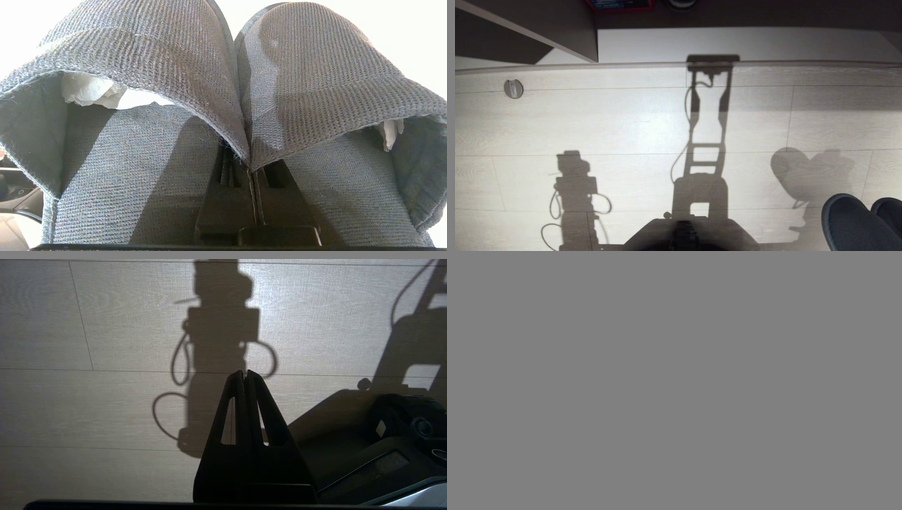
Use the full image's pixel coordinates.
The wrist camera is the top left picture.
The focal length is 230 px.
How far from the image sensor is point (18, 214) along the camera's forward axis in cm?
23.0

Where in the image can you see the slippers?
[223,87]

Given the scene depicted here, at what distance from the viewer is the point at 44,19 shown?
1.248ft
